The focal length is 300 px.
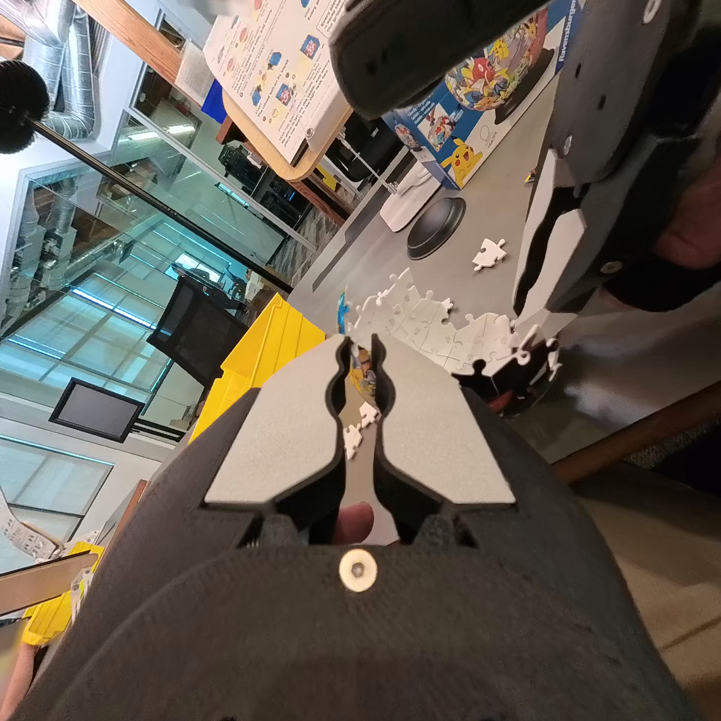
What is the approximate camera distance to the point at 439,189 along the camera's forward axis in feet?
1.425

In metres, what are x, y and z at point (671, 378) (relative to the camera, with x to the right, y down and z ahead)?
(0.145, 0.008, 0.141)

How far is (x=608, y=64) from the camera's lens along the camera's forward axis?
91 millimetres

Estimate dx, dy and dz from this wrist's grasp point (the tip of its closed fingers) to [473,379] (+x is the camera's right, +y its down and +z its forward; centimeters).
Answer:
(6.4, 2.1, 2.9)

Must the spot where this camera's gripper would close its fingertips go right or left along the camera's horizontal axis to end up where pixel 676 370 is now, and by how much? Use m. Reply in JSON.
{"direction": "right", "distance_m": 0.147}

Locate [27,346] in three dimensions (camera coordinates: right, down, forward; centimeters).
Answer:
(-495.4, -20.9, 449.7)

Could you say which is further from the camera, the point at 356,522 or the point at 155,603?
the point at 356,522

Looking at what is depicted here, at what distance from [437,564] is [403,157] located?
765mm

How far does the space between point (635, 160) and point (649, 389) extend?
4.42 inches

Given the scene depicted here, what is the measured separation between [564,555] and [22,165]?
3968 millimetres

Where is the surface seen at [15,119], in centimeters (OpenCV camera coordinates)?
(-155.2, -108.4, 136.3)

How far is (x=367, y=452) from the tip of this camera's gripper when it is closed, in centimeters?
17.3

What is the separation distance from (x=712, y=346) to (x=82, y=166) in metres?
4.663

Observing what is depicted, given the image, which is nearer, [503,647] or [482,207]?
[503,647]

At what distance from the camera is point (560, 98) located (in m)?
0.124

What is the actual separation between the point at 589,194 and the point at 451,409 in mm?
93

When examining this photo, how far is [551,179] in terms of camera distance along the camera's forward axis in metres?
0.139

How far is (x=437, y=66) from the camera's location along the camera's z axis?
0.286ft

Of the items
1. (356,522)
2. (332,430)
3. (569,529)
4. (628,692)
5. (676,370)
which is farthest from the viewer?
(356,522)

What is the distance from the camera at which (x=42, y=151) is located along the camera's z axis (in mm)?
2594

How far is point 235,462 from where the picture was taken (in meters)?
0.071

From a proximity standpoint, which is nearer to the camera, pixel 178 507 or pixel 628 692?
pixel 628 692

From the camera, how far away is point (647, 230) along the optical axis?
9.3cm

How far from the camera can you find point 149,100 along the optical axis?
404.3cm

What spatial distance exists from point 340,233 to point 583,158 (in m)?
0.719

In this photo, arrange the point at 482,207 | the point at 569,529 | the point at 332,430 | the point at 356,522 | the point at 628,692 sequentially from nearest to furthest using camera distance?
the point at 628,692
the point at 569,529
the point at 332,430
the point at 356,522
the point at 482,207

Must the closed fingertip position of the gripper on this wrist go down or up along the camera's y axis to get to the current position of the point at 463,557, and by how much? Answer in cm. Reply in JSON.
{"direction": "down", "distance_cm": 4.3}
